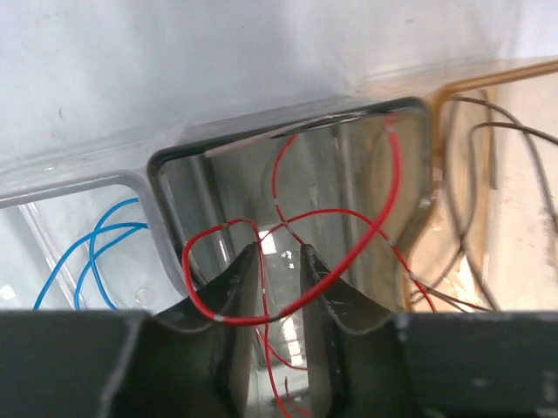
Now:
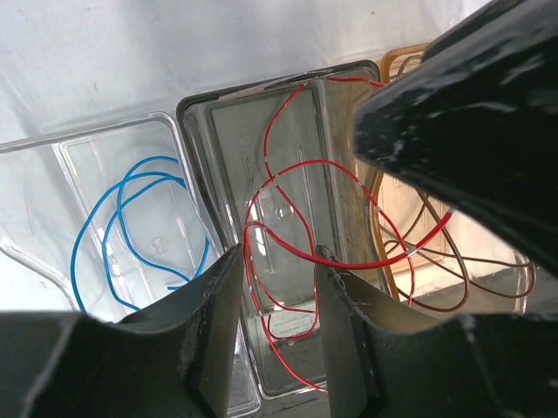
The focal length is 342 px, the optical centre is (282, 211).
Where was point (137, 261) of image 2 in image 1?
hidden
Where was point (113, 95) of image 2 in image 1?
[83, 123]
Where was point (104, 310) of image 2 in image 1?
hidden
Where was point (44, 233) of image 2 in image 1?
[3, 285]
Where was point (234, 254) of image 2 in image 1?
on the gripper
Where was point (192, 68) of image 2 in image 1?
[181, 90]
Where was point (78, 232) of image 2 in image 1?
[45, 282]
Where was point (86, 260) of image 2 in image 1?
hidden
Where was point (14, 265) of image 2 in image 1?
out of view
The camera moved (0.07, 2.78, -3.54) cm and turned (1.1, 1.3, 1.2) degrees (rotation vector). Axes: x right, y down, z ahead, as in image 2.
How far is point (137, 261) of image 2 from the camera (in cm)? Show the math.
Match in image 1: hidden, so can't triangulate
Depth ≈ 20.5 cm
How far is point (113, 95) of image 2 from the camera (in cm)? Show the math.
Match in image 1: (83, 123)
Lens distortion: small
Without the rotation = (83, 123) rotated by (-1.1, -1.3, -1.2) degrees = (72, 133)
Disparity in x = 72 − 113 = -41 px
Pixels from centre = 72 − 282 = -210 px
Depth = (focal length × move right − pixels from centre × move ahead) ÷ disparity = (342 × 0.07 − (-210) × (-3.54)) ÷ (-41) = (23.94 − 743.4) ÷ (-41) = -719.46 ÷ (-41) = 17.5 cm
